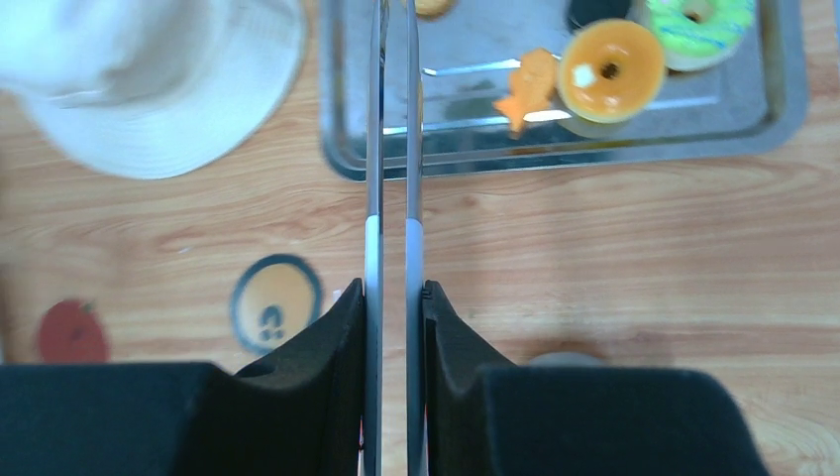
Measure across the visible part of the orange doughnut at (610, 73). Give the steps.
Real size ~ 6.8 cm
Opposite edges: (559, 71), (665, 71)
Size in pixels = 665 - 559 = 106 px
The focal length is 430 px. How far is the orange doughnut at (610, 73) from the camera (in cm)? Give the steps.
Depth = focal length * real size / size in pixels = 430 * 6.8 / 106 = 27.6 cm
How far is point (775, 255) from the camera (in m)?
0.294
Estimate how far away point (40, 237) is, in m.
0.418
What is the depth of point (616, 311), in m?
0.312
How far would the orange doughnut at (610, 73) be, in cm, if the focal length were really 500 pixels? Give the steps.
Depth = focal length * real size / size in pixels = 500 * 6.8 / 106 = 32.1 cm
